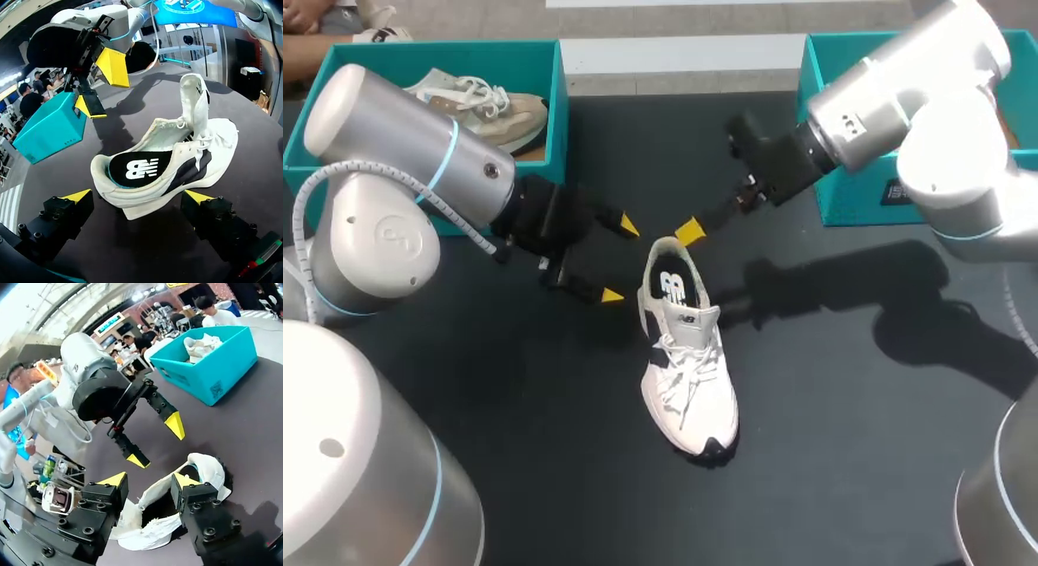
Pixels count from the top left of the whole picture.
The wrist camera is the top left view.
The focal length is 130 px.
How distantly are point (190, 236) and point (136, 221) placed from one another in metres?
0.096

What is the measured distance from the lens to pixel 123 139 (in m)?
0.342

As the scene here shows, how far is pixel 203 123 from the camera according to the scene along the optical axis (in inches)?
5.20

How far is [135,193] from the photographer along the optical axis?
143 millimetres

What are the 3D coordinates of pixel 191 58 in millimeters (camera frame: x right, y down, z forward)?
(1420, -2322, 2723)

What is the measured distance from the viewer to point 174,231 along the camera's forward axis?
0.157 m

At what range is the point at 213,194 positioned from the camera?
0.181 meters

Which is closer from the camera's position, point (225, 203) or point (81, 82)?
point (225, 203)

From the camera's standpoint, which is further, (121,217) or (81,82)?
(121,217)

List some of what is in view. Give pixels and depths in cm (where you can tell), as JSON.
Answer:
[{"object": "tongue", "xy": [194, 101]}, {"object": "insole", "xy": [140, 168], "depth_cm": 16.9}]

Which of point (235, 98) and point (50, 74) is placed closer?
point (235, 98)

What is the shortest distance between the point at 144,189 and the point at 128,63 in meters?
1.529

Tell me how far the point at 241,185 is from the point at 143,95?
474 mm

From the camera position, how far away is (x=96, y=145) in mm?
357

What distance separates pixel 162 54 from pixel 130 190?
2.251 m

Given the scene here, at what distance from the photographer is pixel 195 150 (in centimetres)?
15.4

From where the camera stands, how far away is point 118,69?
0.098 metres

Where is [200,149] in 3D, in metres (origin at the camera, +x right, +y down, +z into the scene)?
(0.080, 0.011, 0.158)
